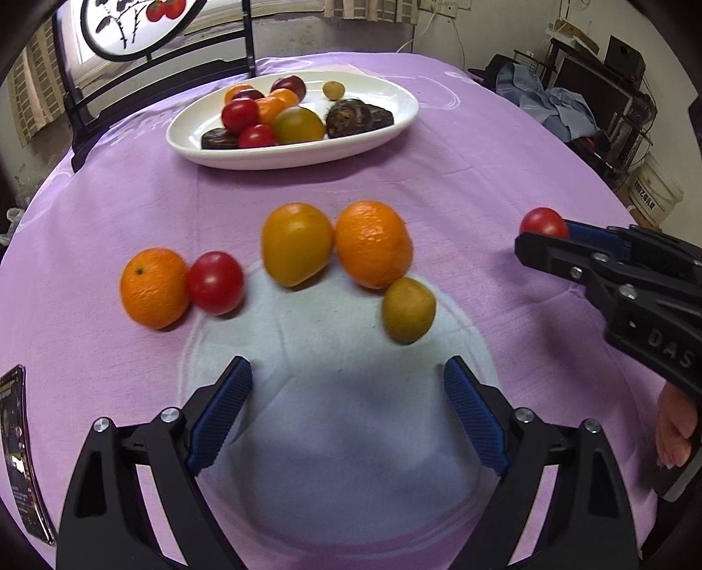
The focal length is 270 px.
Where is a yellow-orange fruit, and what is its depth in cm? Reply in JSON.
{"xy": [296, 243], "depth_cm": 11.8}
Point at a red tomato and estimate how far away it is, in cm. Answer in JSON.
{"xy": [215, 283], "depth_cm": 11.5}
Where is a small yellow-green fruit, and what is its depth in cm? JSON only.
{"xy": [408, 310], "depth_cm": 11.1}
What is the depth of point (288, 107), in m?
0.194
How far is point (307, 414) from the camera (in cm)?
10.7
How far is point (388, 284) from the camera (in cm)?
12.5
